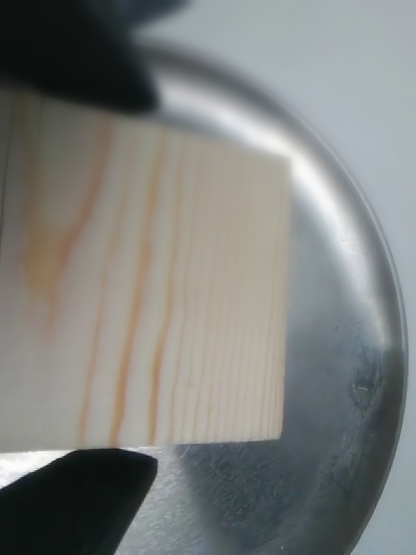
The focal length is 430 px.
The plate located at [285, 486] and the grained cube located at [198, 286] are 6in apart.
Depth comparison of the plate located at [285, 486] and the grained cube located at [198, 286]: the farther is the plate.
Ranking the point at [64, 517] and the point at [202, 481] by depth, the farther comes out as the point at [202, 481].
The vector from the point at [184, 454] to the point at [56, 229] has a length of 5in.
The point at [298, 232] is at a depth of 9in.
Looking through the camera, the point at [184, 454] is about 7in away.
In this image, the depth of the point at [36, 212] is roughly 4in.
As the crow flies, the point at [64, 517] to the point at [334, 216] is 7in.
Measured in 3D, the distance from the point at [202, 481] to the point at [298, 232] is 5in.
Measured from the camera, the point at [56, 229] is 4in away.
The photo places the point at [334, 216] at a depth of 9in.
